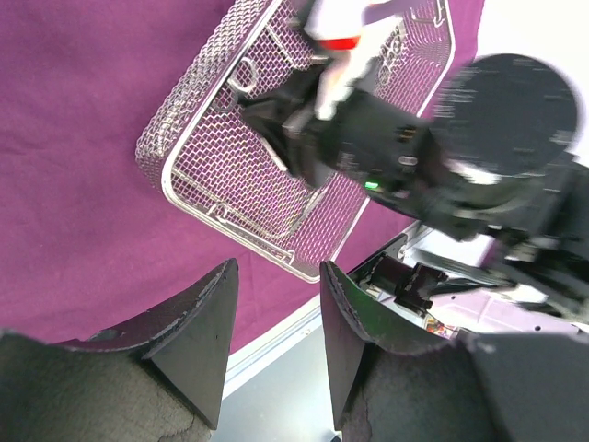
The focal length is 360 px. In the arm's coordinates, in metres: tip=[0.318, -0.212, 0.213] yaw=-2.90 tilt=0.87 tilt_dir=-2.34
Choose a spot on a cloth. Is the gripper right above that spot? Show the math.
Cloth: at (97, 248)
Where the gripper would land: (107, 164)
Error right in the picture: about -0.021 m
Error up in the picture: about -0.066 m
Picture right, in the arm's axes = (cos(yaw), sin(yaw)) = (cos(-2.90), sin(-2.90)) = (-0.971, -0.239)
Picture up, in the arm's axes = (-sin(yaw), cos(yaw)) = (0.239, -0.971)
Move = error right * picture right + error up * picture up = -0.021 * (-0.971, -0.239) + (-0.066) * (0.239, -0.971) = (0.005, 0.069) m
New position = tip + move = (0.318, -0.212) + (0.005, 0.069) = (0.323, -0.143) m
Distance to move = sqrt(0.005^2 + 0.069^2) = 0.069 m
Lined up (within 0.02 m)? 0.069 >= 0.02, so no
